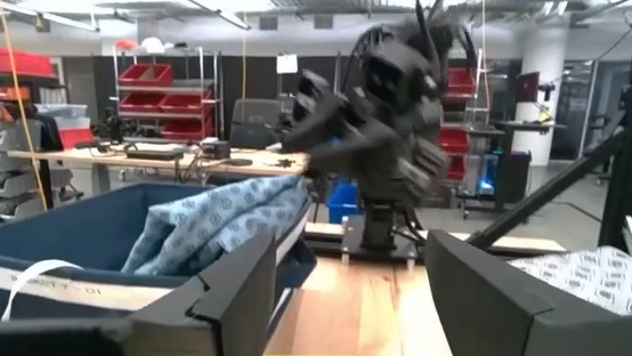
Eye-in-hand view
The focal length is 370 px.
the point at (17,146) depth value = 7.2 ft
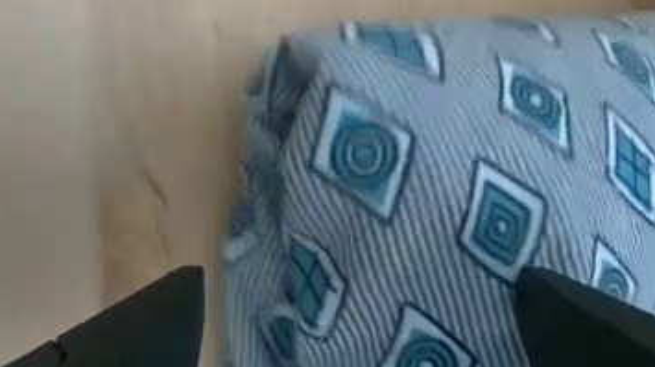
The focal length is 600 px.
the point at (351,308) depth value = 0.4 ft
